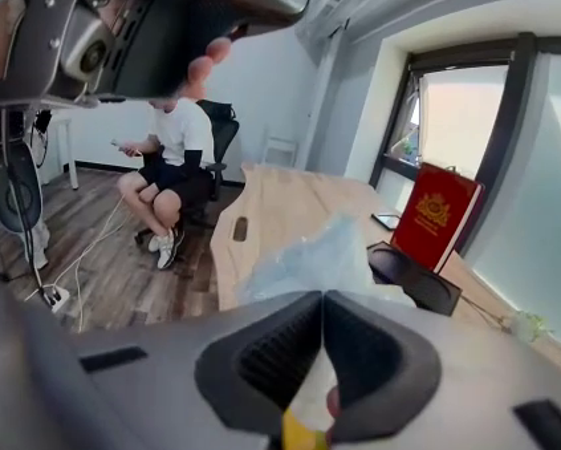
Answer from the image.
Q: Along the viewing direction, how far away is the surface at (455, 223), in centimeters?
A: 34.7 cm
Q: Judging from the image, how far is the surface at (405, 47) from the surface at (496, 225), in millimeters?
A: 1381 mm
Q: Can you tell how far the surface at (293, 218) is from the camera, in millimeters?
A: 622 mm
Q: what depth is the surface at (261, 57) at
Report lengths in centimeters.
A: 176.1 cm
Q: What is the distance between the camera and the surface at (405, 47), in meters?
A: 0.913 m
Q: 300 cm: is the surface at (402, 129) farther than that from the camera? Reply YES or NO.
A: NO
